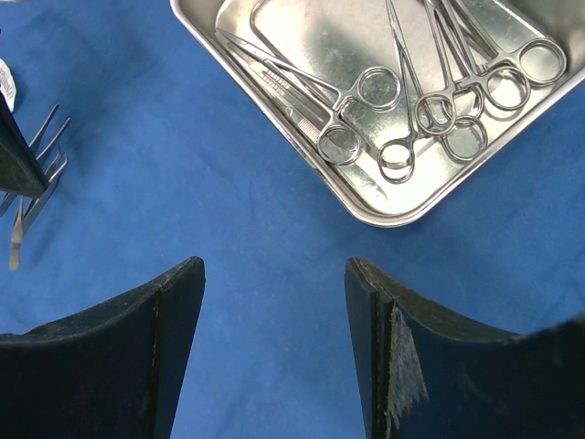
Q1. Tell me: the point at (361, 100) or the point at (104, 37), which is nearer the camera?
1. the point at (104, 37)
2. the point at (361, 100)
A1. 2

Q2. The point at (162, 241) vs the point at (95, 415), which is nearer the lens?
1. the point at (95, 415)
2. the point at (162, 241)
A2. 1

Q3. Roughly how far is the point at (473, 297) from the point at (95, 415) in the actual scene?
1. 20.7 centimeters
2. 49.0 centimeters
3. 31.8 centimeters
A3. 1

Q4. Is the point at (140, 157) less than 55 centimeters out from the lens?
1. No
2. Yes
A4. 2

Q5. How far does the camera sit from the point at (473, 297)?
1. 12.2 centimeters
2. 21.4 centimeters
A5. 2

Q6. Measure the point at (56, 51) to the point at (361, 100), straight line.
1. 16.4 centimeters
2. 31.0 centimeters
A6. 2

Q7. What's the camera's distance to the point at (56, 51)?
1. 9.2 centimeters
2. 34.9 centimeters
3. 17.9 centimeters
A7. 2

